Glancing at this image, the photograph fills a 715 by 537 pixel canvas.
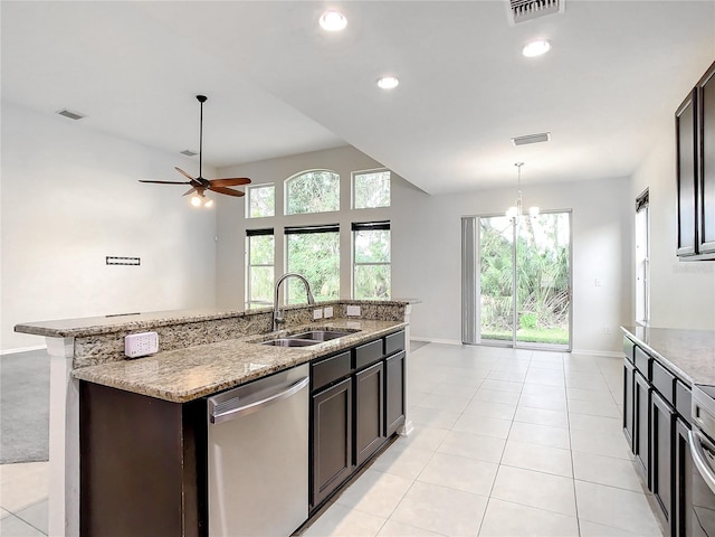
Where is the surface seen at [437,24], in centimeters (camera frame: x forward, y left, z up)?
(221, -46, 139)

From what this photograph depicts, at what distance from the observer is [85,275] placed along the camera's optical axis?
6.47 metres

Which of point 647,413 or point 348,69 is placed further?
point 348,69

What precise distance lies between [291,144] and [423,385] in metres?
5.14

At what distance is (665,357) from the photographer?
5.87ft

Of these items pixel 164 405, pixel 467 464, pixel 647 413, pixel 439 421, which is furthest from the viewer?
pixel 439 421

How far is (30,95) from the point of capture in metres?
5.32

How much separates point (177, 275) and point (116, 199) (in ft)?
6.13

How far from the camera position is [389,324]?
2926 mm

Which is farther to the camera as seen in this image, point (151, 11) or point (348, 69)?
point (348, 69)

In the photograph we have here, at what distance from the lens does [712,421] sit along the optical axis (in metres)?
1.25

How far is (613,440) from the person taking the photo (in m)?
2.98

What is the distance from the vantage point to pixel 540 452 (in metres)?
2.81

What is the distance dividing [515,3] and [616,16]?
588 mm

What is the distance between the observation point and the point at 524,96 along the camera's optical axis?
10.2 ft

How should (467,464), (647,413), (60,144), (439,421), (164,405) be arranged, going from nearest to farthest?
1. (164,405)
2. (647,413)
3. (467,464)
4. (439,421)
5. (60,144)

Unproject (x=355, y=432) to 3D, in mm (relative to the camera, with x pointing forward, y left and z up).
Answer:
(2336, 10, -984)

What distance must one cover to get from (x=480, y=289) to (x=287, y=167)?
15.3ft

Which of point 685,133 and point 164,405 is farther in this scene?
point 685,133

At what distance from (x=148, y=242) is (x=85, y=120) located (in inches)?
89.5

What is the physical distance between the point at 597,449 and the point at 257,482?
2545 millimetres

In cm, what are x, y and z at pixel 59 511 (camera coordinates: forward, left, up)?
(159, 122, -99)

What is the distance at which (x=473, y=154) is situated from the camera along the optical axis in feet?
15.1
